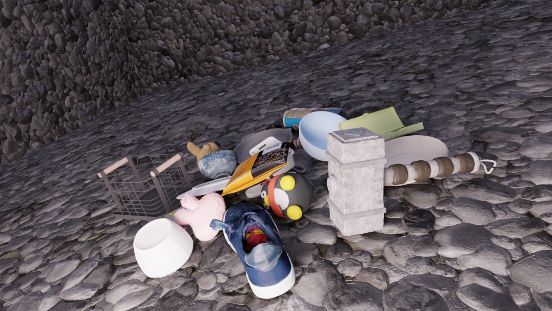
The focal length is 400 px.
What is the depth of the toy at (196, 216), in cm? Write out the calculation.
Opposite edges: (174, 216), (223, 216)
Real span across the view ≈ 10.7 cm
Apparent span = 223 - 174 = 49 px
Distance from the camera = focal length · real span / apparent span = 400 · 10.7 / 49 = 87.3 cm
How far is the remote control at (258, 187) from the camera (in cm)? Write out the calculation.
Opposite edges: (240, 195), (279, 175)
Real span across the view ≈ 10.9 cm
Apparent span = √((279 - 240)² + (195 - 175)²) = 44 px
Distance from the camera = focal length · real span / apparent span = 400 · 10.9 / 44 = 99.1 cm
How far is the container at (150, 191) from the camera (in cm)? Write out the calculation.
Opposite edges: (98, 176), (188, 176)
Real span across the view ≈ 24.8 cm
Apparent span = 188 - 98 = 90 px
Distance from the camera = focal length · real span / apparent span = 400 · 24.8 / 90 = 110.2 cm
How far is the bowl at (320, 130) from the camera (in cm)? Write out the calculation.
Opposite edges: (333, 112), (312, 157)
Real span across the view ≈ 12.9 cm
Apparent span = √((333 - 312)² + (157 - 112)²) = 50 px
Distance from the camera = focal length · real span / apparent span = 400 · 12.9 / 50 = 103.2 cm
